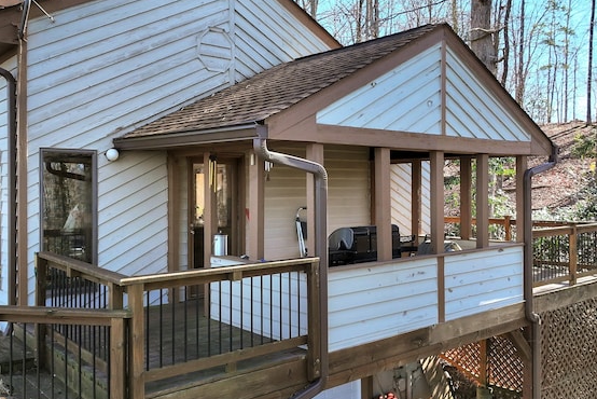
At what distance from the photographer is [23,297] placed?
535 centimetres

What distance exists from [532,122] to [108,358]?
5.99 metres

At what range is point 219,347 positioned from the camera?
4.40 meters

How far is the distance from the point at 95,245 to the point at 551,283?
637 cm

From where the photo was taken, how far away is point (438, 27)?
573cm

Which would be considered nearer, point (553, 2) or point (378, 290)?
point (378, 290)

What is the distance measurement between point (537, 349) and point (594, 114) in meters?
27.8

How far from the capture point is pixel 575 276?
303 inches

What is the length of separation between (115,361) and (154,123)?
11.8ft

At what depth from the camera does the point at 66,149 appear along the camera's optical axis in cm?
571

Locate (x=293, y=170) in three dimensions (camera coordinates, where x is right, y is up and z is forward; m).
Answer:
(-0.07, 0.40, 7.22)

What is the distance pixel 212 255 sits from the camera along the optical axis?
5.86 m

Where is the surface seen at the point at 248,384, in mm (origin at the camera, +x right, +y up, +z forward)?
(-398, -1466, 4080)

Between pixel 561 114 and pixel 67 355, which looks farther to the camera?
pixel 561 114

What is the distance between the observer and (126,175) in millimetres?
6202

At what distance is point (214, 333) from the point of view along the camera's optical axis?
5108 millimetres

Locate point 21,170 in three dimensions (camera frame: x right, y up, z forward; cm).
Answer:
(-295, 30, 538)

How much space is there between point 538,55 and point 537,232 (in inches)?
942

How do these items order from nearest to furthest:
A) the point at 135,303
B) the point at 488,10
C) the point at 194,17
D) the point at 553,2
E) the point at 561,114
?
the point at 135,303 → the point at 194,17 → the point at 488,10 → the point at 553,2 → the point at 561,114

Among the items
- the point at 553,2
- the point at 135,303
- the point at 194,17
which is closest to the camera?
the point at 135,303

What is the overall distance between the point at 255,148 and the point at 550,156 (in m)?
4.98

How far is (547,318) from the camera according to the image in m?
7.37

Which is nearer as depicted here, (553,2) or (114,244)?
(114,244)
